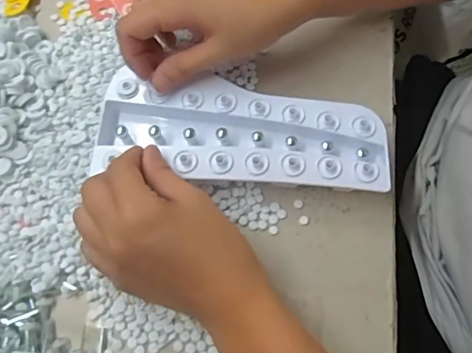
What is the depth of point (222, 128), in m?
0.36
